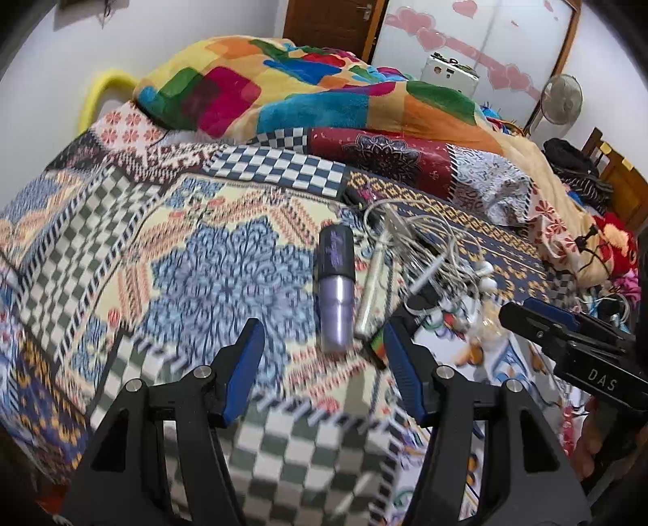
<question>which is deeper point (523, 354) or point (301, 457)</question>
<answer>Point (523, 354)</answer>
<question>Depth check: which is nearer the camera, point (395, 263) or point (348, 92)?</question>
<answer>Point (395, 263)</answer>
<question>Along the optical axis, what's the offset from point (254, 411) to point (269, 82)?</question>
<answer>0.264 meters</answer>
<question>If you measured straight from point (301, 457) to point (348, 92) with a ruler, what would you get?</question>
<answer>0.412 meters</answer>
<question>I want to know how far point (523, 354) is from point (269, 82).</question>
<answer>0.559 meters</answer>
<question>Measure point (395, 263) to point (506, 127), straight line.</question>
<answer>1.126 meters</answer>
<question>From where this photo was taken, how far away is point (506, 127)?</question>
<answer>0.768 meters</answer>
